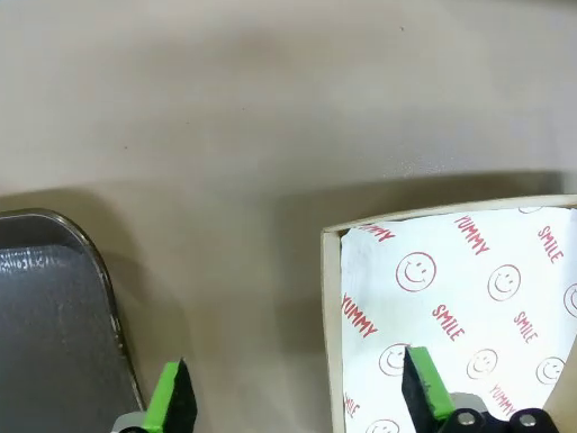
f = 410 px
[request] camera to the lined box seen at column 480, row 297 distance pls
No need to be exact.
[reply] Roughly 177 mm
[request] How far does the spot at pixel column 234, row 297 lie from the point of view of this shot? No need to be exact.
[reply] Roughly 175 mm
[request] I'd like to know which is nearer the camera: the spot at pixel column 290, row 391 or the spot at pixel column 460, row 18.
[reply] The spot at pixel column 460, row 18
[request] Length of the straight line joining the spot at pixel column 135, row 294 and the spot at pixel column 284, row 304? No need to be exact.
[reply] Roughly 68 mm
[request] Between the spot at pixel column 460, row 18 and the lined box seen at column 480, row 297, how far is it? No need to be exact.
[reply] Roughly 129 mm
